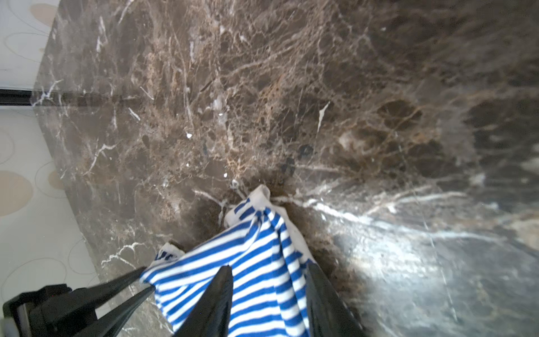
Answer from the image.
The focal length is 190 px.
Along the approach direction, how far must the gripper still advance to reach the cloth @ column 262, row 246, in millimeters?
42 millimeters
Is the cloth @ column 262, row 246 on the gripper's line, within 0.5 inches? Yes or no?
No
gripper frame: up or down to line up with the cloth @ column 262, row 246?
Down
